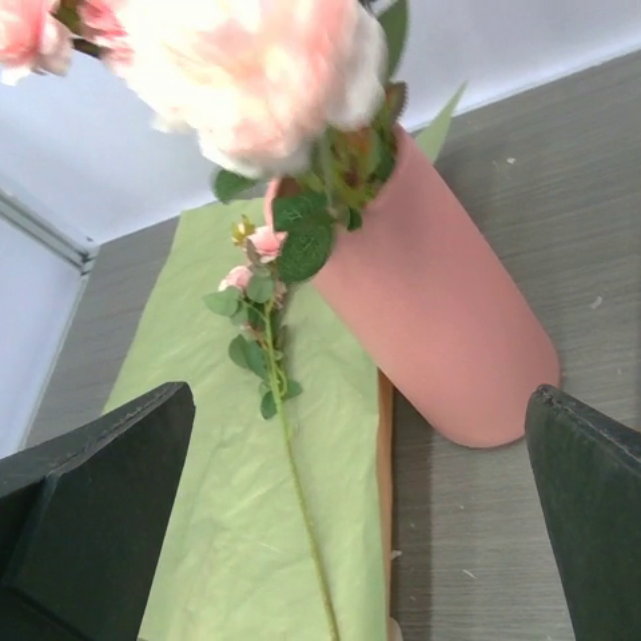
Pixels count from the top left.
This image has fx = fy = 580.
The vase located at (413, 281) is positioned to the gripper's right.
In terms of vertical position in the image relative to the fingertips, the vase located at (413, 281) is further up.
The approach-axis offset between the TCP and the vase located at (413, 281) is 136 mm.
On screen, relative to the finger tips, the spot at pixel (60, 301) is higher.
